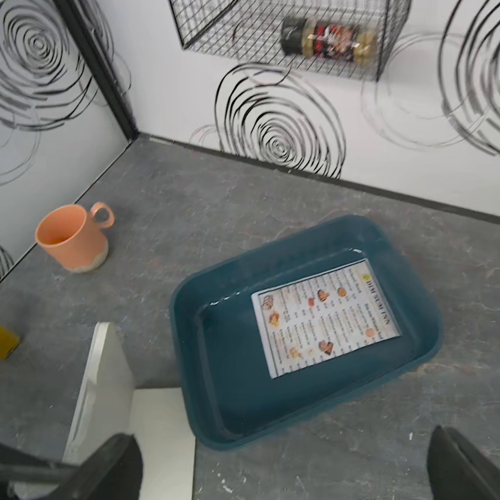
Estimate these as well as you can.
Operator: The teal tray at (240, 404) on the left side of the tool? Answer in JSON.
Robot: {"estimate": true}
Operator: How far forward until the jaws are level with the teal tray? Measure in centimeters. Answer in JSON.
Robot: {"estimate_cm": 28.7}
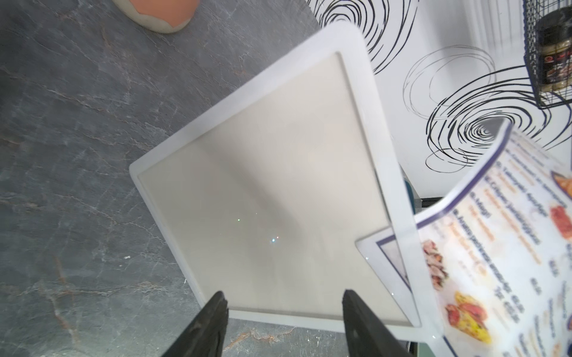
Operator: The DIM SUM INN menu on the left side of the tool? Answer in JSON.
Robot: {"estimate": false}
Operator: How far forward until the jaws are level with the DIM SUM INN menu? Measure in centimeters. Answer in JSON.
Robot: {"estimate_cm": 3.1}
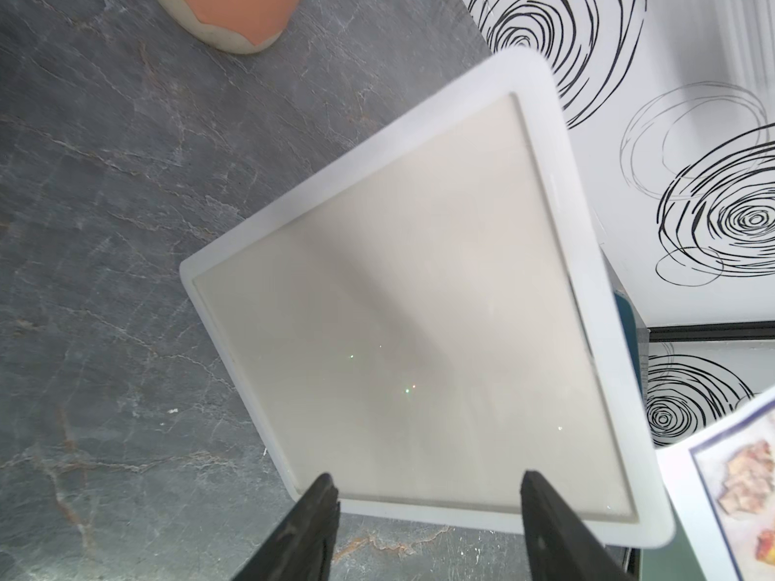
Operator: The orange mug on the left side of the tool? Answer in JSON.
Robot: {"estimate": true}
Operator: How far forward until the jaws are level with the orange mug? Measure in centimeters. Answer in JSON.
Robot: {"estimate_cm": 19.2}
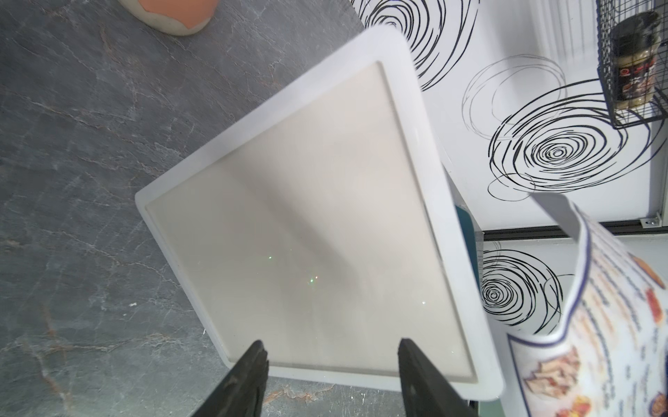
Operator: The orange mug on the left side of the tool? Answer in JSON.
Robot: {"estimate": true}
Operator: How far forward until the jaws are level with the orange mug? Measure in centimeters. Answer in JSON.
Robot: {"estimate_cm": 18.6}
